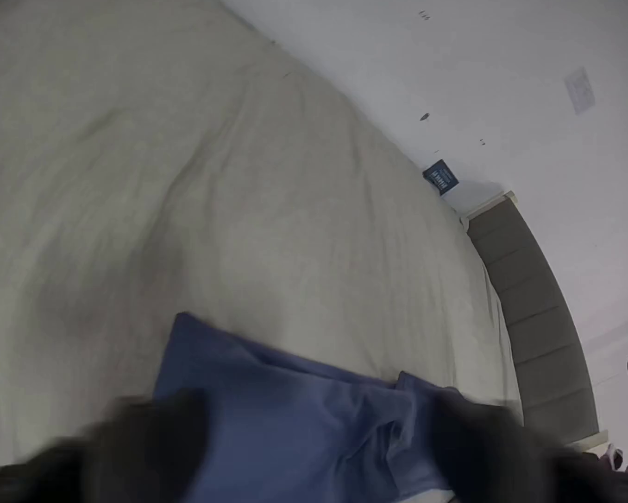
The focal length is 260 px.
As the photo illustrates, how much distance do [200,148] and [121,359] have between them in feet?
0.718

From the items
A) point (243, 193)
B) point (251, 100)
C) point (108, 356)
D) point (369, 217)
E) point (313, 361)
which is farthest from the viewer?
point (369, 217)

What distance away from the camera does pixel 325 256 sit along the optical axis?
0.317m

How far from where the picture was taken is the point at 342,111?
27.83 inches

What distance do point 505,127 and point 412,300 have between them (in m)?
1.084

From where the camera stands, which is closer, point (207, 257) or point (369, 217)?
point (207, 257)

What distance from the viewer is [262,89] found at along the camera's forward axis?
42.3cm

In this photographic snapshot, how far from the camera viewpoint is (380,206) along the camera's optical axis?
0.505 metres

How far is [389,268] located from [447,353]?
0.721 ft

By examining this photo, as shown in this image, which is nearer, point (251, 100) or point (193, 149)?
point (193, 149)

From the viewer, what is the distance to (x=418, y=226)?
0.619m

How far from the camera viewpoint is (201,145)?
10.16 inches

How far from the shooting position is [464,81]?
2.691ft

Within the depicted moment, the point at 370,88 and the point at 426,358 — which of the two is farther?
the point at 370,88

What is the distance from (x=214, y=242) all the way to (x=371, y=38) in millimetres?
1006

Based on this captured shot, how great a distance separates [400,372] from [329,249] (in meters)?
0.190

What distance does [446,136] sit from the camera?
1019mm

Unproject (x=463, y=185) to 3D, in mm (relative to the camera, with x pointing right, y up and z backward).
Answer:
(756, 349, -1181)

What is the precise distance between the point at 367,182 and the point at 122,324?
48.7cm

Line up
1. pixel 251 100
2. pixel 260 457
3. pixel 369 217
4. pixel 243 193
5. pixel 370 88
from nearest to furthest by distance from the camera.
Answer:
pixel 260 457, pixel 243 193, pixel 251 100, pixel 369 217, pixel 370 88

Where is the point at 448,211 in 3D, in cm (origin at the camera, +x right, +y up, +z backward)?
(60.1, 18.9, -108.4)

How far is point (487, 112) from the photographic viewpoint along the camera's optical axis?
0.895 meters

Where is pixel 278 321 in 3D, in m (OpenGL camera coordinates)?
(-0.032, -0.062, -0.229)
